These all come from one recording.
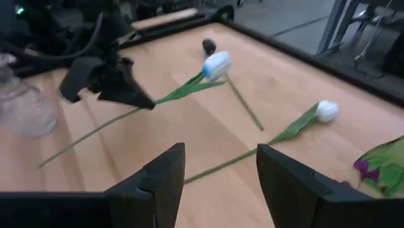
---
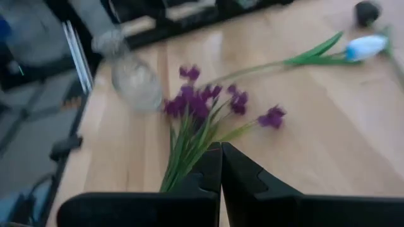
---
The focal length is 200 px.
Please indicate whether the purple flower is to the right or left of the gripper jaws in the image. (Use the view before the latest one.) right
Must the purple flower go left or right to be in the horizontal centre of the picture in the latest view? left
